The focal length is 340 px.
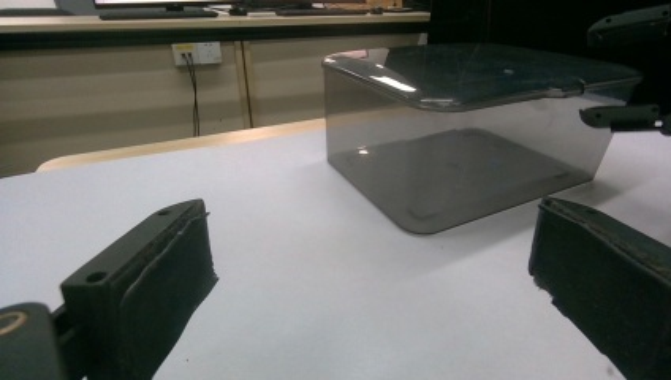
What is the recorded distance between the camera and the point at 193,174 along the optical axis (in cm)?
33.3

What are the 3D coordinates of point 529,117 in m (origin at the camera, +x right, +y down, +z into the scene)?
(0.135, -0.051, 0.239)

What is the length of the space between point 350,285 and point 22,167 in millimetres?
1512

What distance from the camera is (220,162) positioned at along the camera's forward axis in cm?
35.9

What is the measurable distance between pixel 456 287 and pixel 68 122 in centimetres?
146.9

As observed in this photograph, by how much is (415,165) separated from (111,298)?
198mm

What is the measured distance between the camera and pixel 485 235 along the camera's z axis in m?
0.25

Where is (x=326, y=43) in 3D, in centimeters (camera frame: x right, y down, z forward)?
(-4.1, -65.3, 152.4)

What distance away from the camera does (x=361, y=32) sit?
3.918 feet

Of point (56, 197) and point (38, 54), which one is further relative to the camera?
point (38, 54)

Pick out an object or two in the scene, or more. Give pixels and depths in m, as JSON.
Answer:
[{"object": "box", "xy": [466, 151], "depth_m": 0.227}]

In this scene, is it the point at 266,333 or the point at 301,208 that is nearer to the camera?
the point at 266,333

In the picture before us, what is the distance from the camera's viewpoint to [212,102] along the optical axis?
4.610 ft

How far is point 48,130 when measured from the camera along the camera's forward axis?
1197 millimetres

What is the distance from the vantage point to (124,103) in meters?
1.26

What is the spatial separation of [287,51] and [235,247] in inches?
54.66

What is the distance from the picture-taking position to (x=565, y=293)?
0.267ft

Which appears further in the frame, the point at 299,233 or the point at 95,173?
the point at 95,173
